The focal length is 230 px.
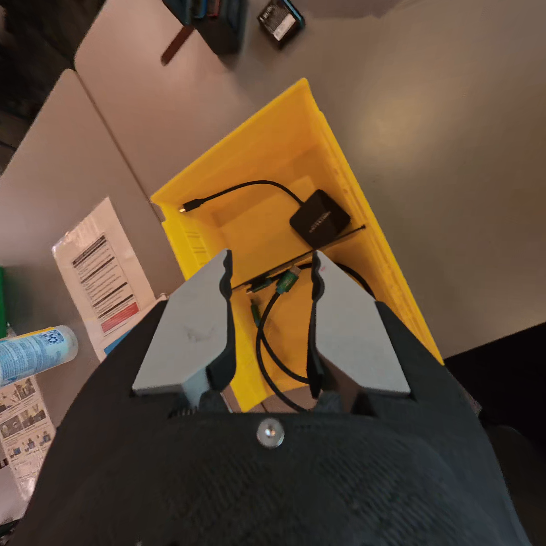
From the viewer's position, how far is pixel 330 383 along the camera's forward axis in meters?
0.07

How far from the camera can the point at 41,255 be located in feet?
1.73

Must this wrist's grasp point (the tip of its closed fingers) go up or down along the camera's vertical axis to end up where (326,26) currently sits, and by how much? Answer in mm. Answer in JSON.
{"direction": "up", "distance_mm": 295}

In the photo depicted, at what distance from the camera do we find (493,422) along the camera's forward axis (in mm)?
464

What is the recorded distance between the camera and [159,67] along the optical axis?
0.38m

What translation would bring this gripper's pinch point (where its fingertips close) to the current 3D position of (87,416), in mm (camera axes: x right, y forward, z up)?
(-45, -97, -50)

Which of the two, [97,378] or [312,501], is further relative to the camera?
[97,378]

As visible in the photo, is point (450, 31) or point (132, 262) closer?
point (450, 31)

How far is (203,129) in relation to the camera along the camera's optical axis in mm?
360

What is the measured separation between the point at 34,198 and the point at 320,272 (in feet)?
2.33

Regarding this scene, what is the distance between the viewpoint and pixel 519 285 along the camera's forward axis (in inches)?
9.83

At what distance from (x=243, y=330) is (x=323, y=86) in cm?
33.8

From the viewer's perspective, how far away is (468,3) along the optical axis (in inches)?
9.48

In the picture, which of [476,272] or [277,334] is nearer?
[476,272]

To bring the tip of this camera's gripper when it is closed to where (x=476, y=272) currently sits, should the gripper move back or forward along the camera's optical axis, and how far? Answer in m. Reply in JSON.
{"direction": "forward", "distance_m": 0.109}

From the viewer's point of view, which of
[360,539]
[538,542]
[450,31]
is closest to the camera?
[360,539]

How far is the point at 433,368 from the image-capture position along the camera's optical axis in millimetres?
67

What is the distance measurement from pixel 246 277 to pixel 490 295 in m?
0.30

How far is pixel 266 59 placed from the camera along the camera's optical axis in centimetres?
31.7

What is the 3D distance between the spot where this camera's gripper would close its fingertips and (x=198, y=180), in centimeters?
18.3

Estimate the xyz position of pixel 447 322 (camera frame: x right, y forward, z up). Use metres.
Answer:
(0.210, 0.276, -0.059)

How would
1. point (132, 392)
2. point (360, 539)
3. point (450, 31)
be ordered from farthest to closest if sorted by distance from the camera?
point (450, 31), point (132, 392), point (360, 539)

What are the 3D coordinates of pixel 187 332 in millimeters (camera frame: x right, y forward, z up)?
(-29, 78, -20)

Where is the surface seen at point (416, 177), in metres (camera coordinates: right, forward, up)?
(0.170, 0.272, 0.114)

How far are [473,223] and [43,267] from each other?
80.4 centimetres

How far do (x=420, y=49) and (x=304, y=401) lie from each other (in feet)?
1.54

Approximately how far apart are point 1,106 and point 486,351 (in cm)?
296.0
